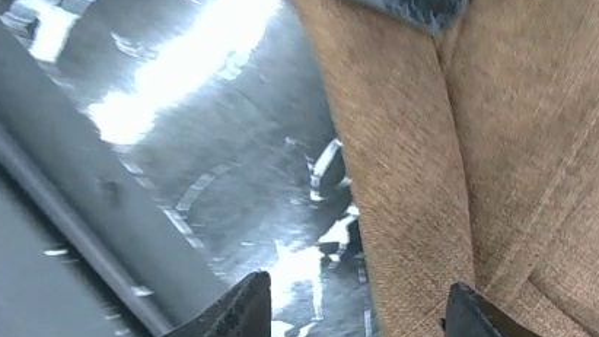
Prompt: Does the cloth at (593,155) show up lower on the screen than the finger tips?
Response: no

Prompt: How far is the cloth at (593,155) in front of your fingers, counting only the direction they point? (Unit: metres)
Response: 0.044

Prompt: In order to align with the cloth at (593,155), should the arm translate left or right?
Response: right

